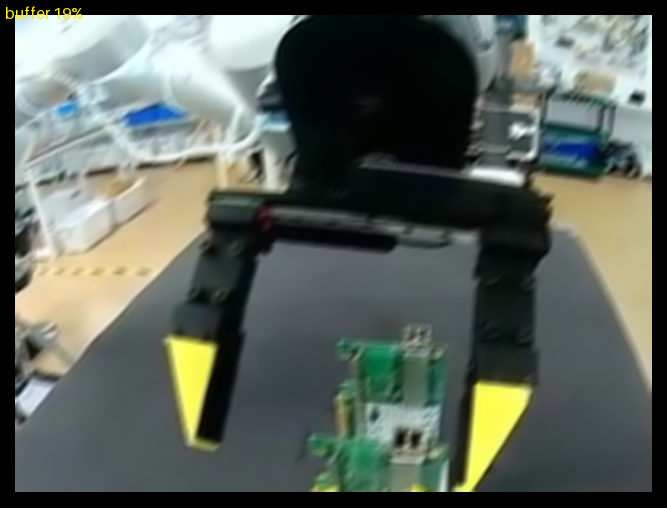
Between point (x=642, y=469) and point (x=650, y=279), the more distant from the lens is point (x=650, y=279).
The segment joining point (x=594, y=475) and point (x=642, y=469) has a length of 2 in.
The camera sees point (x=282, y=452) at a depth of 15 in.
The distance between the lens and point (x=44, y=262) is 114 in.
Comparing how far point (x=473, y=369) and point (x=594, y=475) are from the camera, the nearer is point (x=473, y=369).
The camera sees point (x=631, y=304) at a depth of 71 in.
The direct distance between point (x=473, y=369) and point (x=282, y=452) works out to 11 in.
